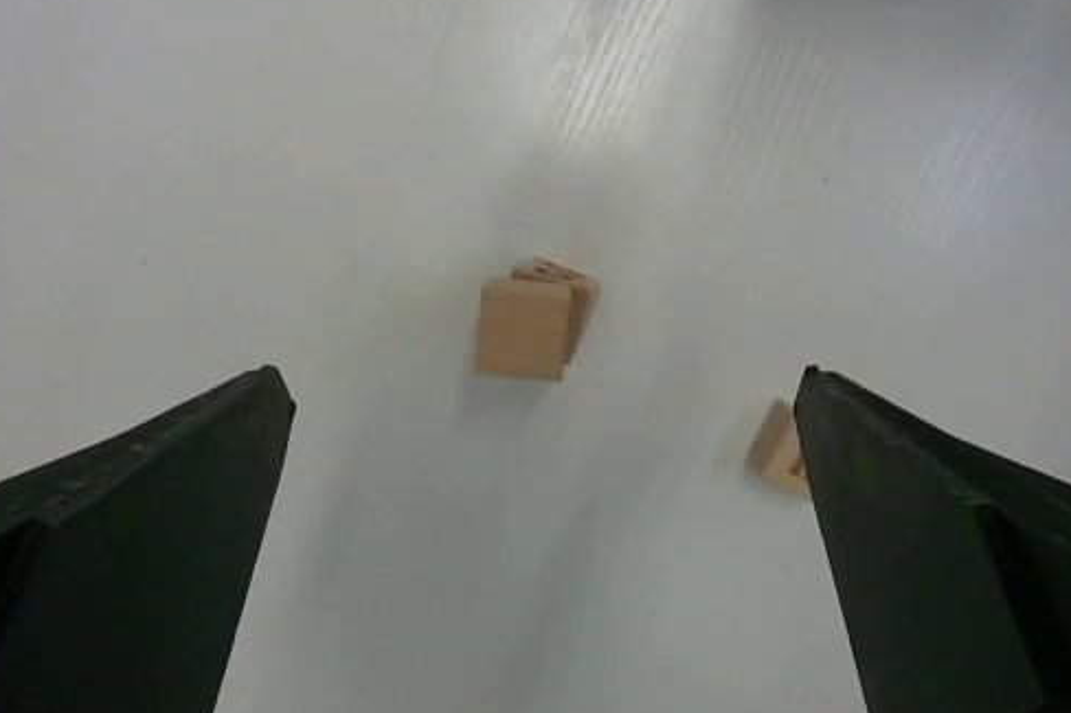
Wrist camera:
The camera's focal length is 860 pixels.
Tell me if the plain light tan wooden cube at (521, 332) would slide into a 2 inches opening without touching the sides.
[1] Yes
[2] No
[1] Yes
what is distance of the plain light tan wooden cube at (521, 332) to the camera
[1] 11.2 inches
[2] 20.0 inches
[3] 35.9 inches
[1] 11.2 inches
